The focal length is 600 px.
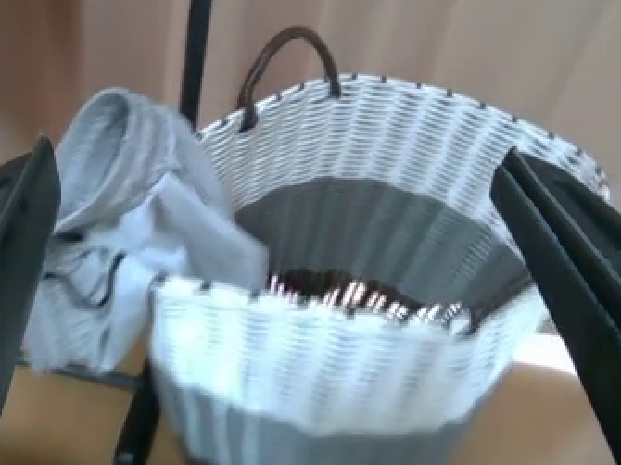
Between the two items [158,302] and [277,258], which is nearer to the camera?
[158,302]

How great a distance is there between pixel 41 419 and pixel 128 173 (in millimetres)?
493

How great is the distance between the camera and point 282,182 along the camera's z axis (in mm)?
687

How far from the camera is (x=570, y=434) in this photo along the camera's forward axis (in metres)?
0.97

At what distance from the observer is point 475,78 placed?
829mm

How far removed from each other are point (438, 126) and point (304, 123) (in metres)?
0.20

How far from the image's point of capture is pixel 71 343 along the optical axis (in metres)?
0.42

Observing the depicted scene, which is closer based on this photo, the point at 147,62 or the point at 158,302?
the point at 158,302

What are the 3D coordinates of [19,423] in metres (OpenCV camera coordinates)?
(-0.368, 0.242, 0.737)

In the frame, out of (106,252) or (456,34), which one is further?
(456,34)

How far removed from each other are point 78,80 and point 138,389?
1.450ft

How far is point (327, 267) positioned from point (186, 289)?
1.427 ft

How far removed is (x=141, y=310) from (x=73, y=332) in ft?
0.17

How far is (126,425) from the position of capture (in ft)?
2.53

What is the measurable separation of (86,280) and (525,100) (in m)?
0.68

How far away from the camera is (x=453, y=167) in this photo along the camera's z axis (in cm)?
77.2

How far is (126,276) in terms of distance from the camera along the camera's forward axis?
1.344 ft

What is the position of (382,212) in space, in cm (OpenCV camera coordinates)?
(9.2, -2.8, 80.9)

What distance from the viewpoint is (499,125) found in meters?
0.73

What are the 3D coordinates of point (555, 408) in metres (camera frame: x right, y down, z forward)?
(0.375, 0.271, 1.004)

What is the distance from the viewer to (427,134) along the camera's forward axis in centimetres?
77.7
